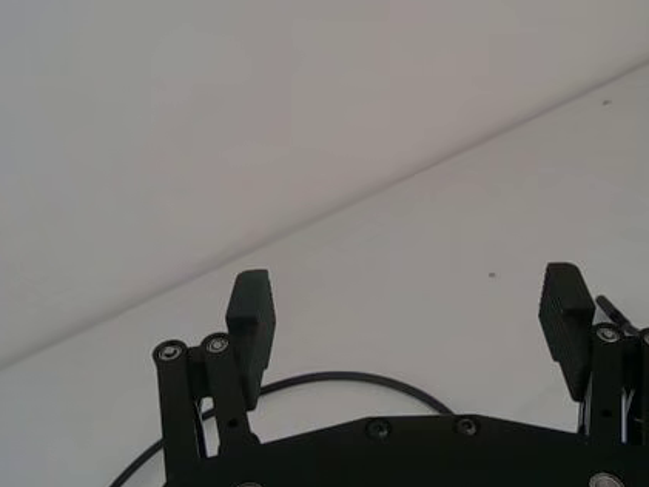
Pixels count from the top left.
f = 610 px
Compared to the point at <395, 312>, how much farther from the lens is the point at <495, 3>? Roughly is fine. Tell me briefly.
About 0.16m further away.
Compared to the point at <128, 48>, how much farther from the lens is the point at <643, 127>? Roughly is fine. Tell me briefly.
About 0.10m further away.
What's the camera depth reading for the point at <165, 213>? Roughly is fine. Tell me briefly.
Depth: 0.47m.
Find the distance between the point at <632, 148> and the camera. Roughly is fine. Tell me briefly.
The depth is 0.49m.
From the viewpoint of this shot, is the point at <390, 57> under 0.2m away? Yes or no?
no
